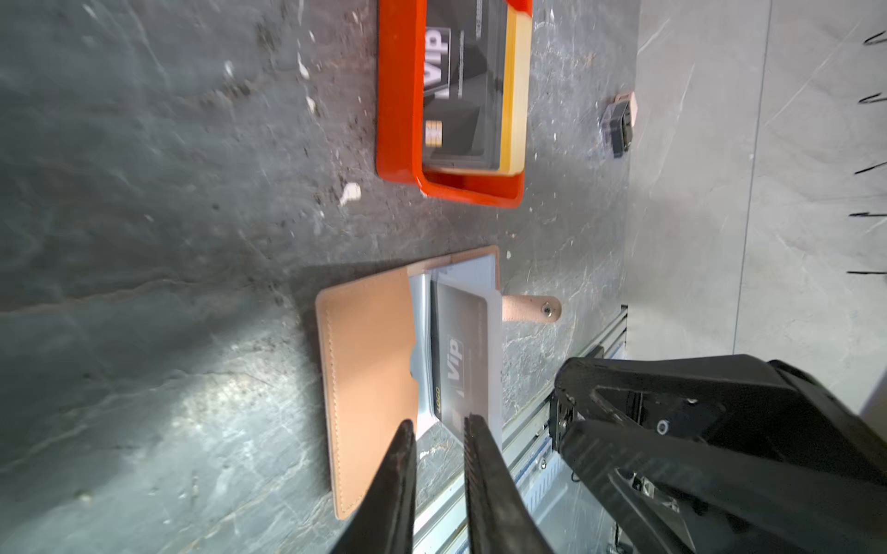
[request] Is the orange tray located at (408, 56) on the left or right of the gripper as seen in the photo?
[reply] Left
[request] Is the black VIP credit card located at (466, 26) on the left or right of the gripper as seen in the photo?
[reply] Right
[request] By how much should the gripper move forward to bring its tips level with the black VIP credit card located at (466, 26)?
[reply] 12.7 centimetres
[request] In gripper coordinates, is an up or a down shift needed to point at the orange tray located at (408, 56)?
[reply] Up
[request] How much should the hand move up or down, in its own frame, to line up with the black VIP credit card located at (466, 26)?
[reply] Up 11.7 centimetres
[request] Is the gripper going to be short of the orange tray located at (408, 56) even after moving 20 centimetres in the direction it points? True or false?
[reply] False
